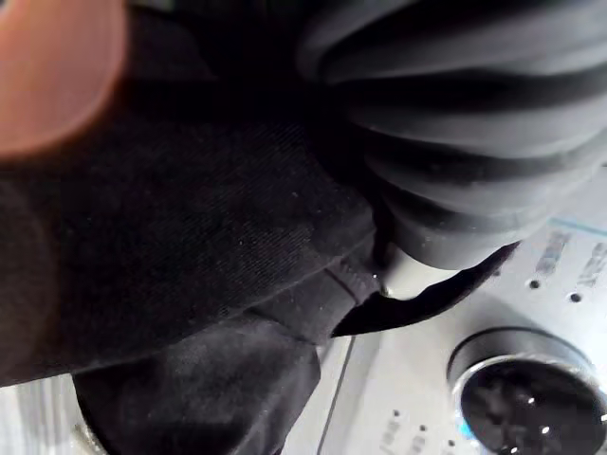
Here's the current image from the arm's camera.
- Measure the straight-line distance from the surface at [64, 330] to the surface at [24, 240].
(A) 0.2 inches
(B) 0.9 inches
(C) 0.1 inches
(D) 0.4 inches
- B
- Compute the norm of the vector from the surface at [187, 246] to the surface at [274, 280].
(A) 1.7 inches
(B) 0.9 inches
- B
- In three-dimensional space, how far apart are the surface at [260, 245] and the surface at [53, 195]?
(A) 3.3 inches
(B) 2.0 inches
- B
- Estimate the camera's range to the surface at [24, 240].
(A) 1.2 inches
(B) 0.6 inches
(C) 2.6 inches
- C
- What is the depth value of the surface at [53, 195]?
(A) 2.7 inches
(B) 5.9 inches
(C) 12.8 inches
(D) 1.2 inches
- A
